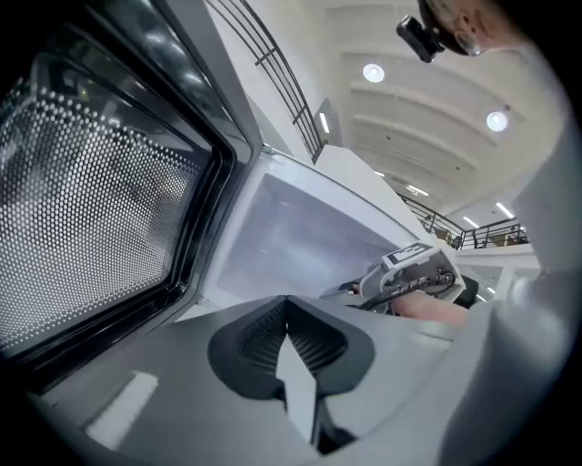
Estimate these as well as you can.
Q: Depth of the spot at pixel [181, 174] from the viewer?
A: 3.4 in
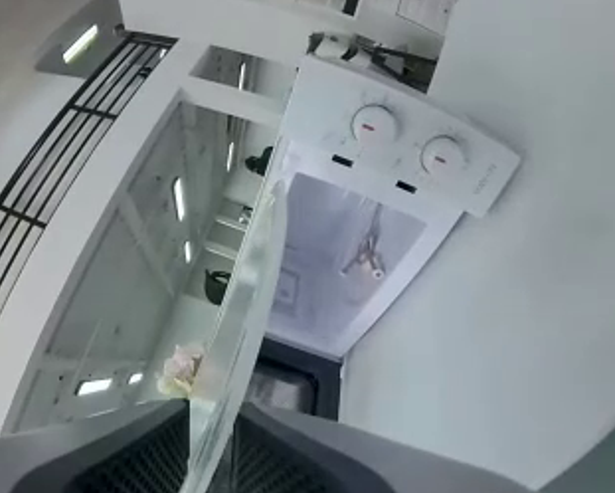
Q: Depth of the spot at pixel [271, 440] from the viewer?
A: 3.2 in
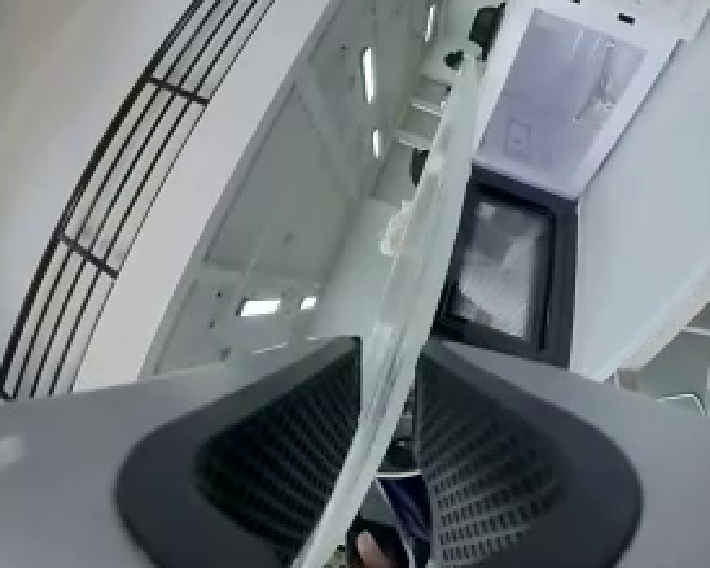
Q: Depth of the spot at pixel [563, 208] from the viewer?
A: 25.0 in
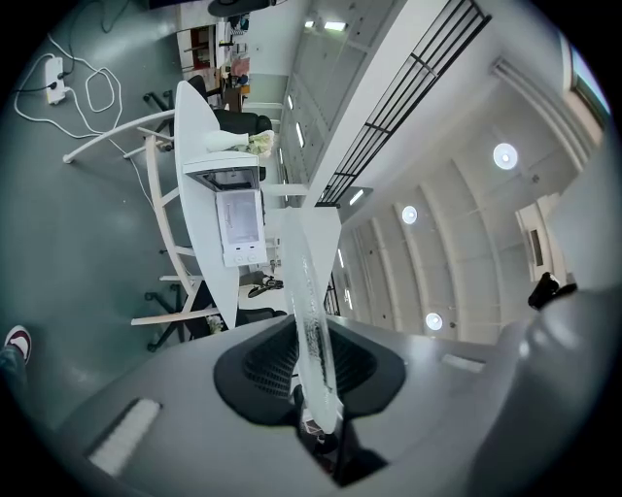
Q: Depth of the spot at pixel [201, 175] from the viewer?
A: 16.5 in
